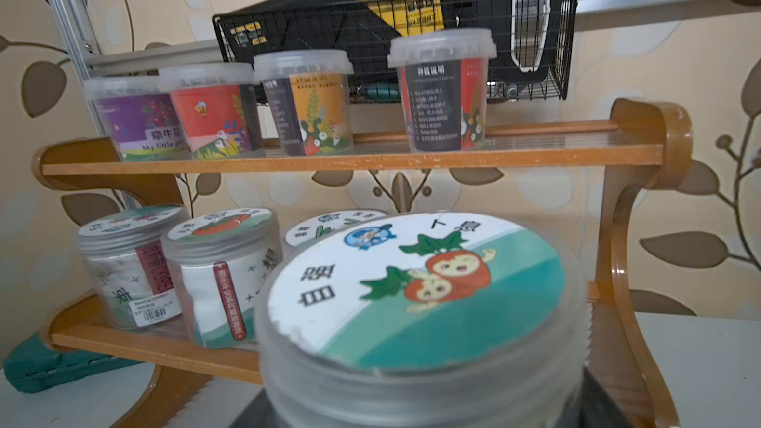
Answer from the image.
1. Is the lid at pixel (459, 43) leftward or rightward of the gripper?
right
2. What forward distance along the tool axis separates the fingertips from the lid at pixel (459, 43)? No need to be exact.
14 cm
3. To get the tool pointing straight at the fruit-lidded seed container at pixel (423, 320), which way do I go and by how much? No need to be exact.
left 0 cm and up 4 cm
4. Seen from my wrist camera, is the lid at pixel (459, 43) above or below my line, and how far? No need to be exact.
up 8 cm
